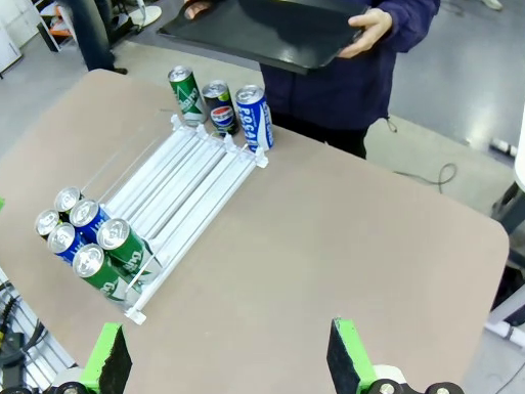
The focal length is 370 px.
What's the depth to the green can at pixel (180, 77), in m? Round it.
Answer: Somewhere near 0.70 m.
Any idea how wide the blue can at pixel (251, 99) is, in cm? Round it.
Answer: roughly 5 cm
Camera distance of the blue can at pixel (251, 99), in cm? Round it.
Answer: Somewhere near 62 cm.
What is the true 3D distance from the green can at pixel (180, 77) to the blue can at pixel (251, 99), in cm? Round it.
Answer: Around 18 cm, point to point.
